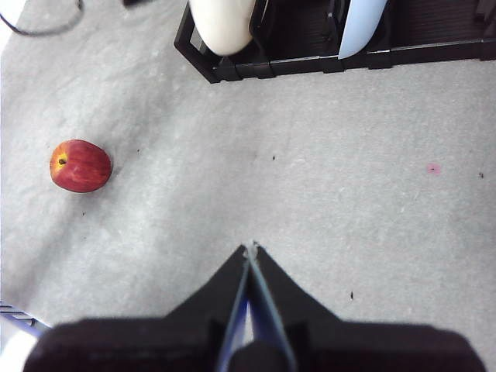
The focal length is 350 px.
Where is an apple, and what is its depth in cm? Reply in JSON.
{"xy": [80, 166], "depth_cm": 46.0}
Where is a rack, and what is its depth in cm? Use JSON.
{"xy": [232, 67], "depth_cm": 43.3}
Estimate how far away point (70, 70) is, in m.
0.645
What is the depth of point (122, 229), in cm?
46.0
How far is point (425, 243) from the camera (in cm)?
29.7
